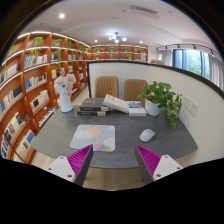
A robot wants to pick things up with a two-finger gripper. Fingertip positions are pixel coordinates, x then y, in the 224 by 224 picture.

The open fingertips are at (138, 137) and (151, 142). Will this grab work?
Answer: No

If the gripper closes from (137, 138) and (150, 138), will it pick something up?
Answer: No

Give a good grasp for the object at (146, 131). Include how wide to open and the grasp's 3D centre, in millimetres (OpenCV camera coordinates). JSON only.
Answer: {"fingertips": [[140, 134], [153, 139]], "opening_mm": 84, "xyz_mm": [204, 147, 474]}

